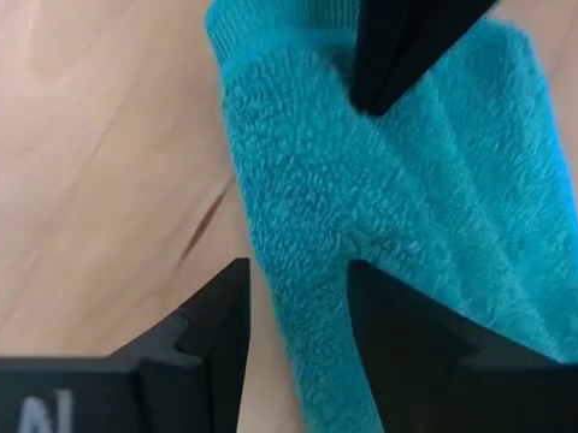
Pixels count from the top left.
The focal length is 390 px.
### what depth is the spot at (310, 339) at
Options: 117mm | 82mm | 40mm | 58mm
117mm

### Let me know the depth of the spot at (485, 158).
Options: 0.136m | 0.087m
0.136m

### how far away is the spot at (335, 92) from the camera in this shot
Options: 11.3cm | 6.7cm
11.3cm

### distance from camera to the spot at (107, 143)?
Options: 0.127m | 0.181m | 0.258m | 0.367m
0.127m

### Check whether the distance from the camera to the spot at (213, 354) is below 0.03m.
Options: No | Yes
No

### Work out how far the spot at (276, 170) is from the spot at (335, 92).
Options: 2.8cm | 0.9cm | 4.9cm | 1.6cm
2.8cm

